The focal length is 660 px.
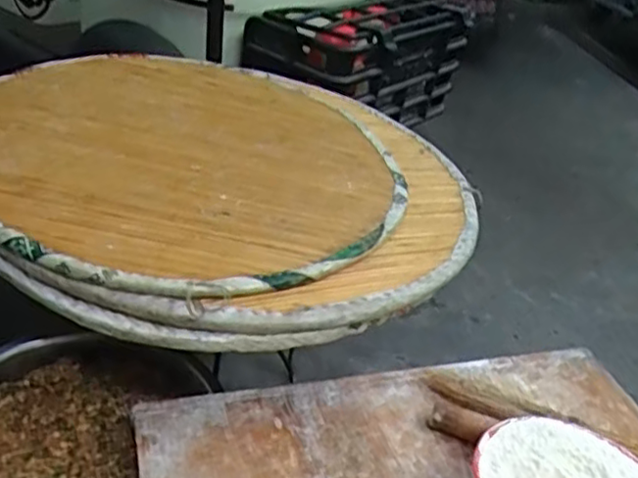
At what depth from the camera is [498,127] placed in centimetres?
209.3

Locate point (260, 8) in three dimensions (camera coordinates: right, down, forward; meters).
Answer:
(-0.105, -0.412, 1.173)

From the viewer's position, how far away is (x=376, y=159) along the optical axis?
2.828 ft

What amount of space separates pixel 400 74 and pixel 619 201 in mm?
937

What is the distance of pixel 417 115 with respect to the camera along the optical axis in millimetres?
1416

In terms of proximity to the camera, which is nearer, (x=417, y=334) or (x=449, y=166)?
(x=449, y=166)

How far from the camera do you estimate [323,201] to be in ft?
2.480

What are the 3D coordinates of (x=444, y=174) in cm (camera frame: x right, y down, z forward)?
(16.7, -8.6, 89.0)

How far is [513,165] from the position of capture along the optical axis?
192.8 cm

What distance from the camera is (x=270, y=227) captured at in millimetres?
698

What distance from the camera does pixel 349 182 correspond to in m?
0.804

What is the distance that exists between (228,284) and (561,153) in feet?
5.481

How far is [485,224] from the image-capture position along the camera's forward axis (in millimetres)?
1686

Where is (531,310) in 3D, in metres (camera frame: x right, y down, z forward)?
(0.456, 0.153, 1.437)

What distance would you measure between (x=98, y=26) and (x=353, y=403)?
104.9 centimetres

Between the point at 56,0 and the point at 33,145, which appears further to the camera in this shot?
the point at 56,0

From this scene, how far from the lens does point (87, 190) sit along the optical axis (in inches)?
27.62

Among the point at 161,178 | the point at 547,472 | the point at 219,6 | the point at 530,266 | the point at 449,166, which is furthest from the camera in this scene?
the point at 530,266

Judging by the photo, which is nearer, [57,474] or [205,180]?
[57,474]

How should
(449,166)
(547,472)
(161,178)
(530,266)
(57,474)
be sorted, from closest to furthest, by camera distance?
(547,472) < (57,474) < (161,178) < (449,166) < (530,266)

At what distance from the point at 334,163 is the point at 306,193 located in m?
0.095

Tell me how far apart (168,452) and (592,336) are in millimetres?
1047

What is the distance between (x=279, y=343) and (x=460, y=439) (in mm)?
211
